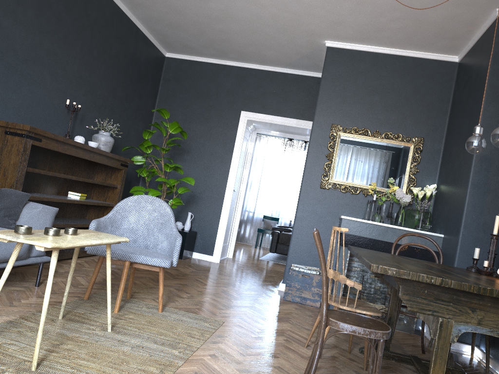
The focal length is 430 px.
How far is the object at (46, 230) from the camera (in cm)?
209.1
